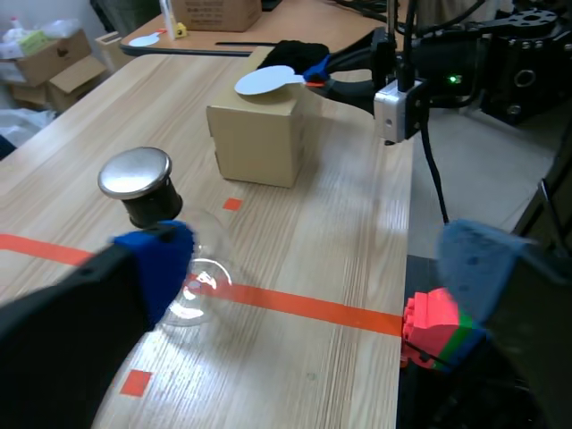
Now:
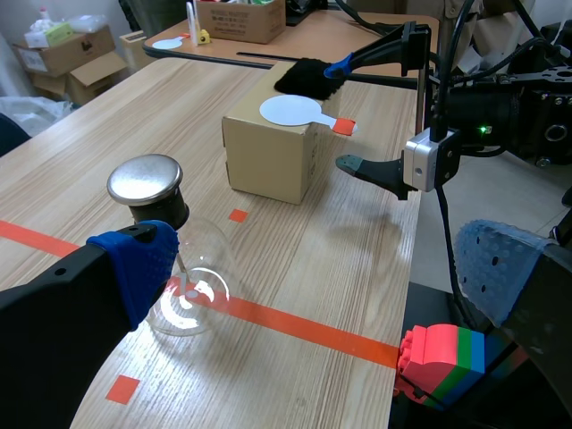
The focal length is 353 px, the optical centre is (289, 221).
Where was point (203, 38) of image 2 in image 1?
[180, 32]
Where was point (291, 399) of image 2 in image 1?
[302, 375]
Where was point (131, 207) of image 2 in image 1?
[124, 201]
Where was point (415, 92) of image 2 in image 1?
hidden
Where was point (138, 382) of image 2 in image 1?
[150, 374]
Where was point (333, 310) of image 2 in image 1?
[335, 287]
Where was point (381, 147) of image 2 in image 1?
[368, 126]
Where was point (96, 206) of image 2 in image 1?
[91, 208]
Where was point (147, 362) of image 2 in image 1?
[157, 354]
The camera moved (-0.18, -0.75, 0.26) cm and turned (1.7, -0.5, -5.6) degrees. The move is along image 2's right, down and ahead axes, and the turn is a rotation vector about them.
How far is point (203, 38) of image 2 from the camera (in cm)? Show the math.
Same point in image 1: (180, 32)
Lens distortion: small
Without the rotation = (180, 32) rotated by (-1.7, 0.5, 5.6) degrees = (203, 36)
Parallax in y = 36 − 38 = -2 px, too small to triangulate
Depth ≈ 83.1 cm
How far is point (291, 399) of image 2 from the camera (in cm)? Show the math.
Same point in image 1: (302, 375)
Lens distortion: small
Without the rotation = (302, 375) rotated by (-1.7, 0.5, 5.6) degrees = (289, 388)
Parallax in y = 388 − 399 = -11 px
Pixels from centre = 388 − 221 = 167 px
Depth = (focal length × move down − pixels from centre × move ahead) ÷ parallax = (353 × (-0.75) − 167 × 0.26) ÷ (-11) = (-264.75 − 43.42) ÷ (-11) = -308.17 ÷ (-11) = 28.0 cm
